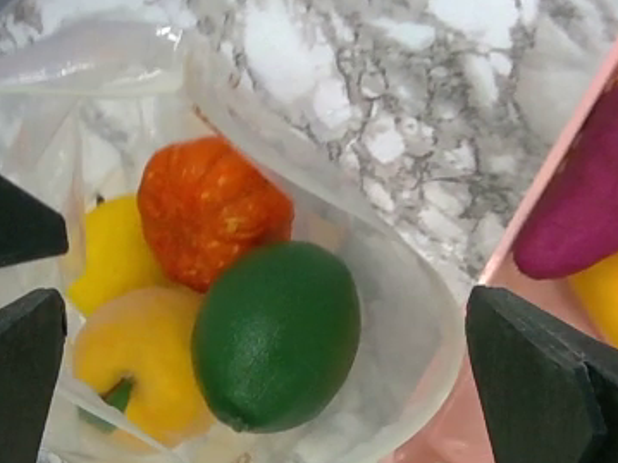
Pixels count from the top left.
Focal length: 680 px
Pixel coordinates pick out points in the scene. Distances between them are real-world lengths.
d(the spot at (226,319), the spot at (398,12)):
9.7 in.
closest to lens, the spot at (599,226) or the spot at (398,12):
The spot at (599,226).
the spot at (288,341) distance to camera:
10.3 in.
depth at the spot at (226,319):
10.5 in.
real distance the spot at (248,171) to the spot at (544,450):
8.6 in.
camera range to the spot at (544,450):
4.2 in.
